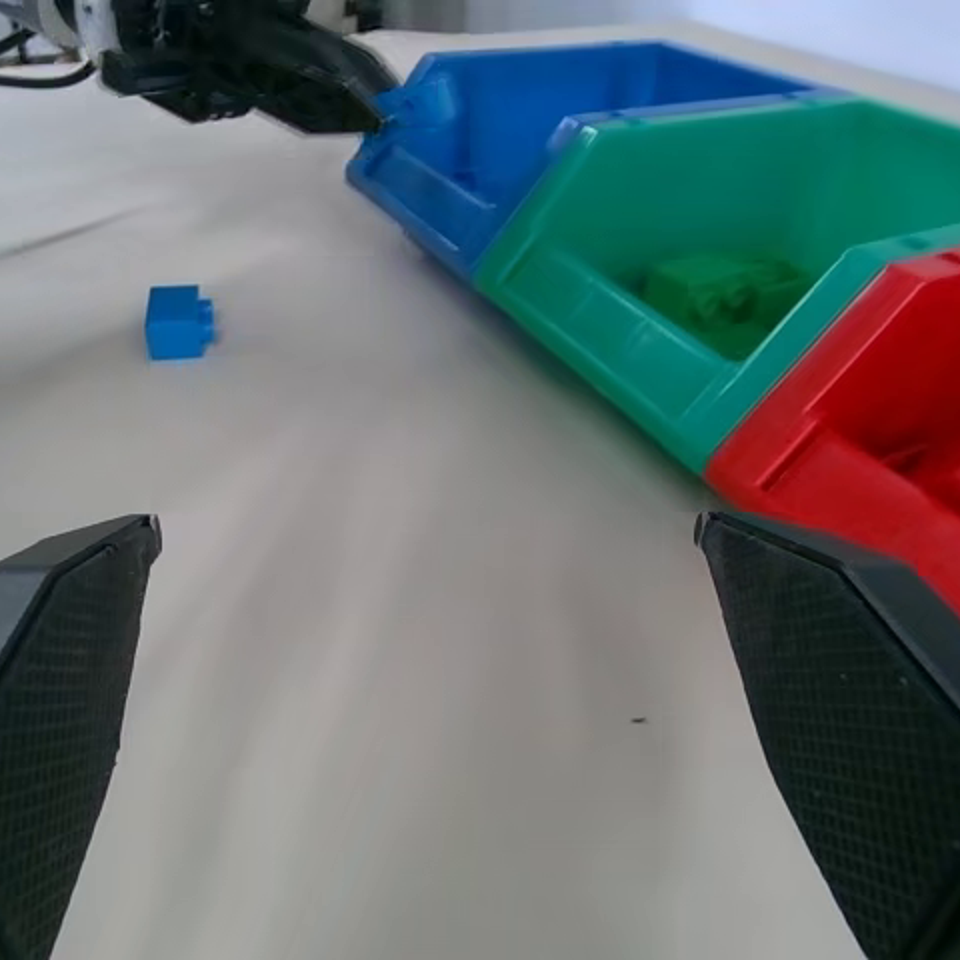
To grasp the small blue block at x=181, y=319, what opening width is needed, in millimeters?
24 mm

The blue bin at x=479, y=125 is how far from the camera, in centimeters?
36.9 cm

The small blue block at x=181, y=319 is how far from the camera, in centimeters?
28.3 cm

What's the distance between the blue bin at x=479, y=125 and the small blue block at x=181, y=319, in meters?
0.180 m

